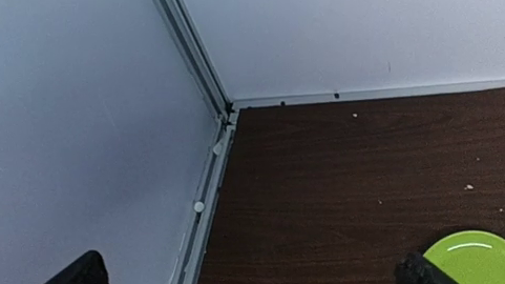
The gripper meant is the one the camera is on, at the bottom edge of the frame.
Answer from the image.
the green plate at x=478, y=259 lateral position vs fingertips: Right by 267 mm
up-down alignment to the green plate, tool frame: Down by 225 mm
